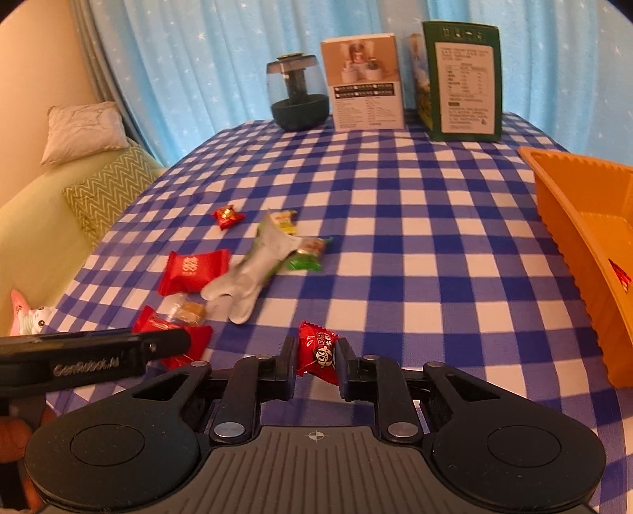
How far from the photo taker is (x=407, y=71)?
19.04 inches

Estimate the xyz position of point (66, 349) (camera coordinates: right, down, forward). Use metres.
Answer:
(-0.112, 0.034, 0.094)

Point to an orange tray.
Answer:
(574, 206)

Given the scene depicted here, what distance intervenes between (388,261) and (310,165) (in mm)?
235

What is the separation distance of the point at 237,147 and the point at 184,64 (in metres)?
0.719

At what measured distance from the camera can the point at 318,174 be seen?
388 mm

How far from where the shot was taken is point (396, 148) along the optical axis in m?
0.414

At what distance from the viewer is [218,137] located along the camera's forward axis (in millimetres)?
686

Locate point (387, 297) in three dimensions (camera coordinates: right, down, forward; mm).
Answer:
(55, 19, 223)

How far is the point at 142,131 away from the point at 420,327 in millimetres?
1533

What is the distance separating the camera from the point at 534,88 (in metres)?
0.493

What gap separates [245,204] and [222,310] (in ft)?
0.580

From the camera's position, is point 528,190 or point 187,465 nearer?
point 187,465

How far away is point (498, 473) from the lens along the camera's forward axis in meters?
0.038

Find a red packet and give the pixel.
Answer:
(621, 277)

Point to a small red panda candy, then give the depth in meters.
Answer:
[319,350], 0.127 meters

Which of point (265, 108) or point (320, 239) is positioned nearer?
point (320, 239)

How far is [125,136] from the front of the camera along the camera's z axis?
1.080 m

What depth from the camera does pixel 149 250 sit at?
341mm

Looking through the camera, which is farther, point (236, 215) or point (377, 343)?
point (236, 215)
